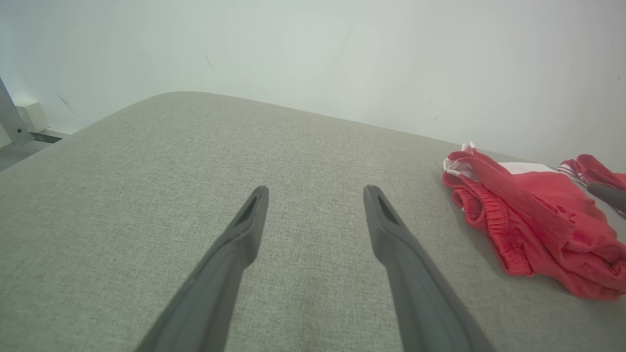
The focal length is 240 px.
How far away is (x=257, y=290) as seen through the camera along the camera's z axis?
0.551 ft

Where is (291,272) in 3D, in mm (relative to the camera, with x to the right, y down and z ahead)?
(-17, 68, 181)

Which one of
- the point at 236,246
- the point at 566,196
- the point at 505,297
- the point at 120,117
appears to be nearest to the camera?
the point at 236,246

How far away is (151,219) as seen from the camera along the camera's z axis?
19.4 cm

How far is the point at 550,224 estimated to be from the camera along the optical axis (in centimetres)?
18.4

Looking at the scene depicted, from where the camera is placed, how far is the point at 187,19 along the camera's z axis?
1.703 ft

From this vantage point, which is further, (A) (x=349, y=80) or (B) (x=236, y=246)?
(A) (x=349, y=80)

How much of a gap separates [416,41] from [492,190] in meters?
0.446

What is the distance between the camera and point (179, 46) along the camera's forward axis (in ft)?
1.806

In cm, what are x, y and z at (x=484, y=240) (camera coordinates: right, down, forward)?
(17.8, 5.7, 23.7)

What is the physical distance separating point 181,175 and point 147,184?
0.031m

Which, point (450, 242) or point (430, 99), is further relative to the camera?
point (430, 99)

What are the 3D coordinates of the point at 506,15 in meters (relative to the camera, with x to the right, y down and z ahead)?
(0.417, -0.368, 0.475)

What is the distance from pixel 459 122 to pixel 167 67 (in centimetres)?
77.4

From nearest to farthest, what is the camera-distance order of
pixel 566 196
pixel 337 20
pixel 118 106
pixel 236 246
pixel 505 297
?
1. pixel 236 246
2. pixel 505 297
3. pixel 566 196
4. pixel 337 20
5. pixel 118 106

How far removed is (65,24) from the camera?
522 millimetres

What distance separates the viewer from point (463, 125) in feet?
2.021

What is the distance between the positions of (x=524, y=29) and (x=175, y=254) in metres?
0.762

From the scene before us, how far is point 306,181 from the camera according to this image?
0.851ft

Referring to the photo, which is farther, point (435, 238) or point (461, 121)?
point (461, 121)

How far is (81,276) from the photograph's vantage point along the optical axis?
0.152 metres

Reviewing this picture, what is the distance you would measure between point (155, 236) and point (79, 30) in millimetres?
710

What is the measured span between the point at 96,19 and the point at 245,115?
521 mm
